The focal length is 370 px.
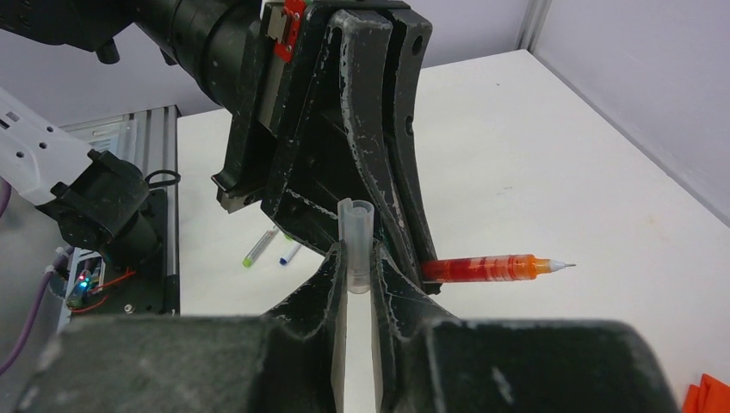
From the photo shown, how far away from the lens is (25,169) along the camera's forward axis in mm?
327

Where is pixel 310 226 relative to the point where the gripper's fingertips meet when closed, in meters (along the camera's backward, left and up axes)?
(-0.026, 0.023, 0.008)

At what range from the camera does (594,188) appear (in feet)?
1.76

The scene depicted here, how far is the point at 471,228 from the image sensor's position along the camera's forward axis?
1.624 ft

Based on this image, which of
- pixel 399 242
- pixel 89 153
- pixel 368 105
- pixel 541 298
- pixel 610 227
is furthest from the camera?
pixel 610 227

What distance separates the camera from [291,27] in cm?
11.6

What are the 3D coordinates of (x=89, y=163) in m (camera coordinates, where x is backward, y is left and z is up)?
(-0.365, 0.272, 0.044)

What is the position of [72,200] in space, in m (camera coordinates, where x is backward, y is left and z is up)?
(-0.345, 0.272, 0.007)

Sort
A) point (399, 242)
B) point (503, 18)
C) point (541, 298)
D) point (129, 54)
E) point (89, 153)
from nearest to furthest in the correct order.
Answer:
point (399, 242)
point (89, 153)
point (541, 298)
point (129, 54)
point (503, 18)

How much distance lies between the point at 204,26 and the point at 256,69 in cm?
4.8

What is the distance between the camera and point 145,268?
17.87 inches

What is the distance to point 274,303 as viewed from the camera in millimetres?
434

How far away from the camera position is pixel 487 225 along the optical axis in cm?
49.7

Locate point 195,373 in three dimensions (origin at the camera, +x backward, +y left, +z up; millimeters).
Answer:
(-32, 14, -14)

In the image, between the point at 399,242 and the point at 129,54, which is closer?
the point at 399,242

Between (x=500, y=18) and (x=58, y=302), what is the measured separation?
0.86 m

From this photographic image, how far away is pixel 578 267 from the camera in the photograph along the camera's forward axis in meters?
0.46

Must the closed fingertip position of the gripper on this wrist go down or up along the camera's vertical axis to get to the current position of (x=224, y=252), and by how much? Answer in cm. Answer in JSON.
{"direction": "down", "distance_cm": 4.1}

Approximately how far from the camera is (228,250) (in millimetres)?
480

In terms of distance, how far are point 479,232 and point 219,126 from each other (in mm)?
459

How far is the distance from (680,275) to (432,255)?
0.45 meters

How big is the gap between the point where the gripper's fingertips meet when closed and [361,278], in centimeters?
1.2

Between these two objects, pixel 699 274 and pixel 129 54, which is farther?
pixel 129 54

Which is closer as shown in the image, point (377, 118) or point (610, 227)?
point (377, 118)

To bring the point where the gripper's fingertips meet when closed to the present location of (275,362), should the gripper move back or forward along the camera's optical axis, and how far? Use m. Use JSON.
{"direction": "back", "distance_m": 0.107}

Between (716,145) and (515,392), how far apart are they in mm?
676

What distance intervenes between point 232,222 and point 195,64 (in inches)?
14.55
